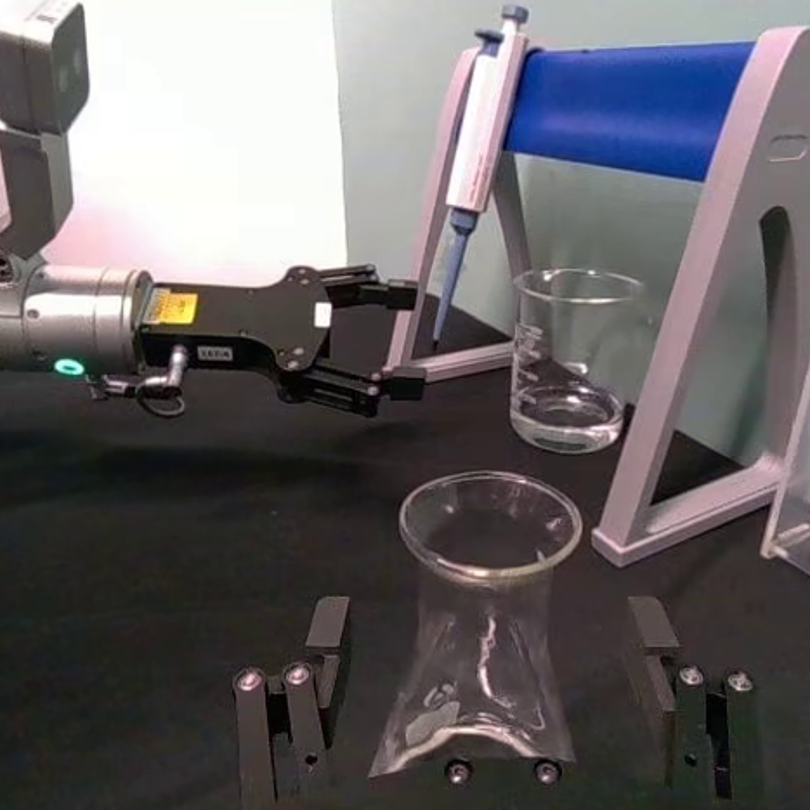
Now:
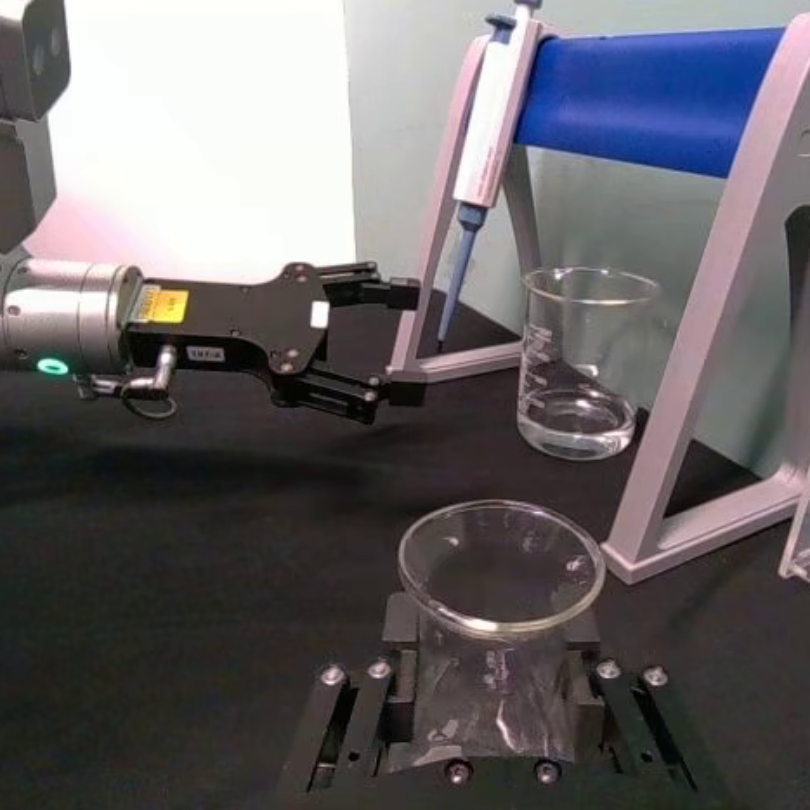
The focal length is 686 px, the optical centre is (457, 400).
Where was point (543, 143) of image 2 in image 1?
[531, 150]
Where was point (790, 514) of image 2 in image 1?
[770, 499]
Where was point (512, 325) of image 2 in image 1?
[503, 326]
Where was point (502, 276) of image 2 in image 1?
[492, 280]
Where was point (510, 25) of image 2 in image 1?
[498, 38]
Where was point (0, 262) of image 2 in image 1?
[21, 268]
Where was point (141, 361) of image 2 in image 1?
[153, 361]
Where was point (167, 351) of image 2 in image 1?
[179, 350]
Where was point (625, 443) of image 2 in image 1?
[613, 436]
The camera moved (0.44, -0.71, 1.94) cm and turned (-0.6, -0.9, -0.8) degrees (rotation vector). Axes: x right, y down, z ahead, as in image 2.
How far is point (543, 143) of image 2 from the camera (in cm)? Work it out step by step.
Same point in image 1: (531, 150)
Lens distortion: small
Without the rotation = (531, 150) rotated by (0.6, 0.9, 0.8) degrees = (546, 142)
Shift in x = 546 - 543 = 3 px, too small to triangulate
Depth ~ 43.9 cm
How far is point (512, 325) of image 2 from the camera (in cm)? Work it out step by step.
Same point in image 1: (503, 326)
Lens distortion: small
Without the rotation = (503, 326) rotated by (0.6, 0.9, 0.8) degrees = (515, 319)
Shift in y = 319 - 325 = -6 px, too small to triangulate
Depth ~ 72.6 cm
